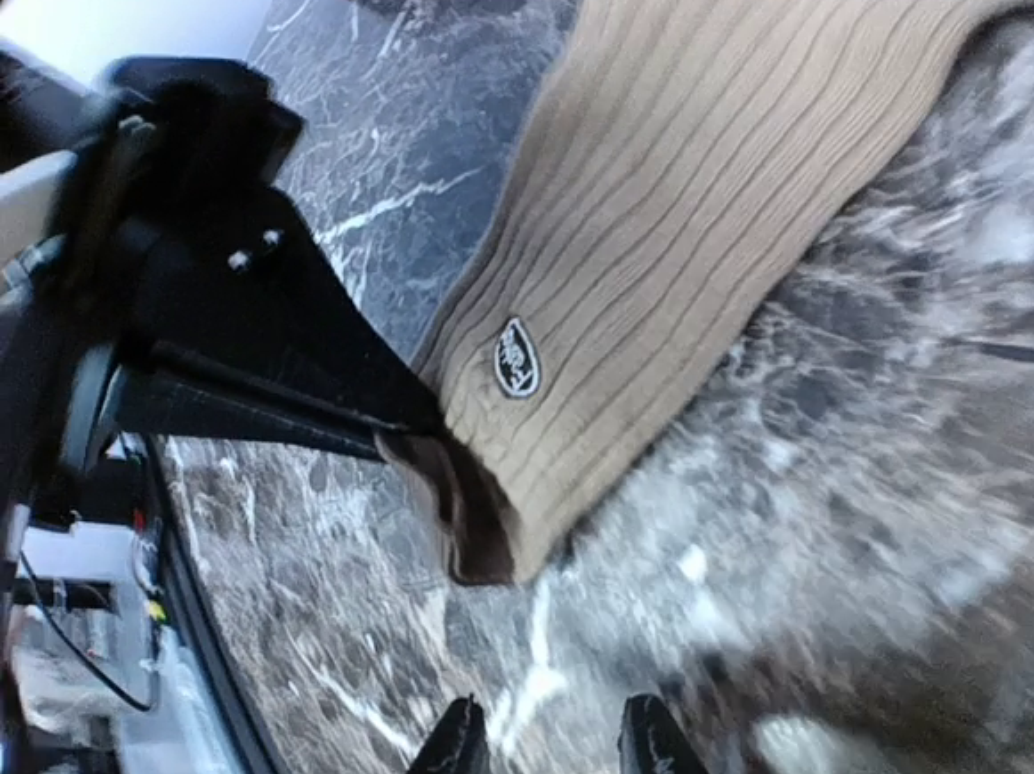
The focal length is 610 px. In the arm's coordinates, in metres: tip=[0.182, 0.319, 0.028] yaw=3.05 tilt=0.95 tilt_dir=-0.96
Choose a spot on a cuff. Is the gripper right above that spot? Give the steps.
Cuff: at (468, 515)
Going straight down, the gripper lands at: (626, 701)
Gap right in the image: about -0.037 m
Gap up in the image: about 0.039 m
Image right, in the arm's axes = (cos(yaw), sin(yaw)) = (cos(3.05), sin(3.05)) = (-0.996, 0.091)
Image up, in the arm's axes = (-sin(yaw), cos(yaw)) = (-0.091, -0.996)
Move = gap right * image right + gap up * image up = -0.037 * (-0.996, 0.091) + 0.039 * (-0.091, -0.996) = (0.033, -0.042) m
Goal = tip + move = (0.182, 0.319) + (0.033, -0.042) = (0.215, 0.277) m
Distance to move = sqrt(0.033^2 + (-0.042)^2) = 0.053 m
Lined up (within 0.02 m)? 0.053 >= 0.02, so no
